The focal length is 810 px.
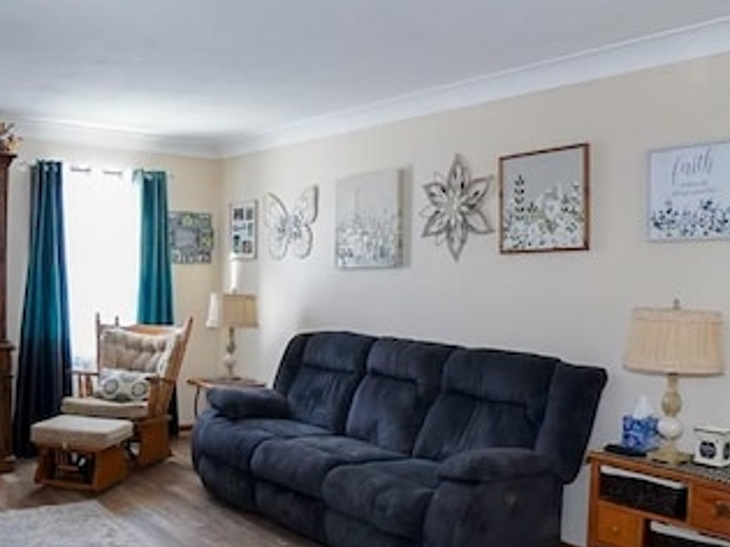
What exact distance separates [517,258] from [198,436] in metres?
2.20

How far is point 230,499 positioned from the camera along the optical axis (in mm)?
4625

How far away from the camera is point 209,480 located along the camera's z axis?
479 centimetres

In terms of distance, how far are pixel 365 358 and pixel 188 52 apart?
2028 mm

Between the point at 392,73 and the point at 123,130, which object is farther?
the point at 123,130

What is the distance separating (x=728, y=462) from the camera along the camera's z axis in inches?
129

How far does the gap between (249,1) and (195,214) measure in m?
3.77

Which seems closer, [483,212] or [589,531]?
[589,531]

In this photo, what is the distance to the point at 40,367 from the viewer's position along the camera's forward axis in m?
5.90

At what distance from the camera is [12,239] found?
236 inches

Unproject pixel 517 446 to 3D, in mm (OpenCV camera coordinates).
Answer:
(734, 831, 3834)

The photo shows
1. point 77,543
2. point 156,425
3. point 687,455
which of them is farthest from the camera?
point 156,425

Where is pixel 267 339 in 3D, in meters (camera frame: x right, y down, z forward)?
(-0.78, 0.54, 6.48)

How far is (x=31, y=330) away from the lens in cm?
591

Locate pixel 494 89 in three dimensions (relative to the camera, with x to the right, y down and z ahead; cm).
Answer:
(72, -101, 451)

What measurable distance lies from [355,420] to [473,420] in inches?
33.7

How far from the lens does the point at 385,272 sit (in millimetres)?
5260

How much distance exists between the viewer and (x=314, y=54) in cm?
410

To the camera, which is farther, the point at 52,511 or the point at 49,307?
the point at 49,307

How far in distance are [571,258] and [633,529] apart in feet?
4.55

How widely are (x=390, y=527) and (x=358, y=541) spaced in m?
0.30

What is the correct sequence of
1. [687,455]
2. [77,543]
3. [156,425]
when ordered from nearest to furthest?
1. [687,455]
2. [77,543]
3. [156,425]

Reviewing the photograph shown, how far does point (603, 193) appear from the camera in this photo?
3950 millimetres
